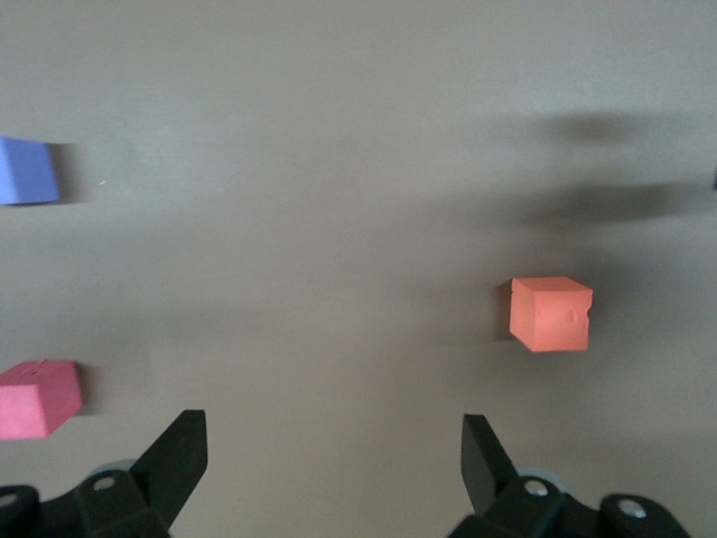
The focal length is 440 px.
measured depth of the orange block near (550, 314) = 42.6 cm
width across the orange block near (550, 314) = 7.8 cm
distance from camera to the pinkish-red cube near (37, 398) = 43.7 cm
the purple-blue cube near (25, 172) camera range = 40.8 cm
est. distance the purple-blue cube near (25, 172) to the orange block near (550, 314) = 52.3 cm
